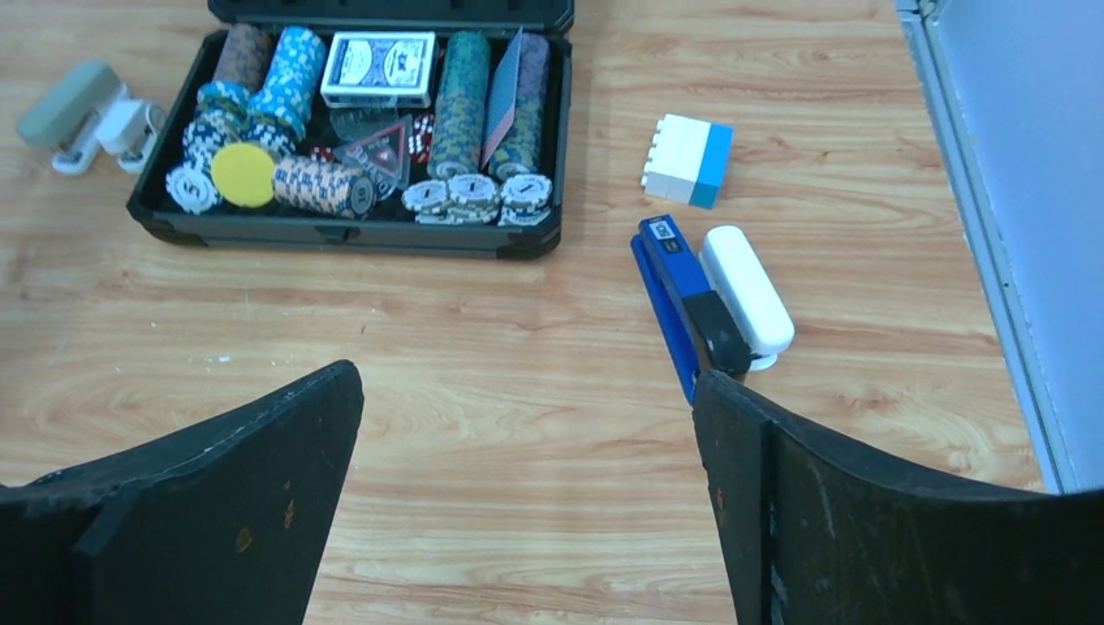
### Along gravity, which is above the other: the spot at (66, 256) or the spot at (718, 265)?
the spot at (718, 265)

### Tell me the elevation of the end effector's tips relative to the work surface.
9.7 inches

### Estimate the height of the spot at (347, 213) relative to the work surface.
1.7 inches

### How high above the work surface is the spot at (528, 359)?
0.0 inches

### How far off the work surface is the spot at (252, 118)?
2.3 inches

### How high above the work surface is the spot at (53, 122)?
1.8 inches

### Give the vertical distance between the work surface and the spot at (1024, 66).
1.2 inches

